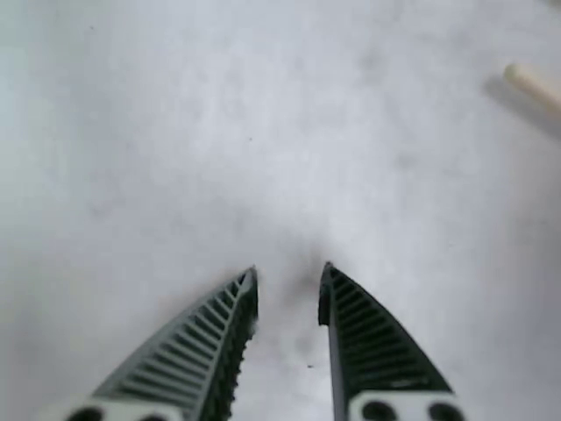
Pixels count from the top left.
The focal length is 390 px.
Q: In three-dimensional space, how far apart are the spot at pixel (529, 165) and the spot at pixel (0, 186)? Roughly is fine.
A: Approximately 7 inches.
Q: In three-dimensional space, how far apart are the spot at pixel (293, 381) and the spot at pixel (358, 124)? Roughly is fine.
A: Approximately 3 inches.
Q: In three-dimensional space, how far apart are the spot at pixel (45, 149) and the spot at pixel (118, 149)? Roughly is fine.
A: Approximately 1 inch.
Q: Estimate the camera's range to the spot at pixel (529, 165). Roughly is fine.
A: The spot at pixel (529, 165) sits about 5 inches away.
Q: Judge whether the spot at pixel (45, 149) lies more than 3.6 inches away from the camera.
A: yes
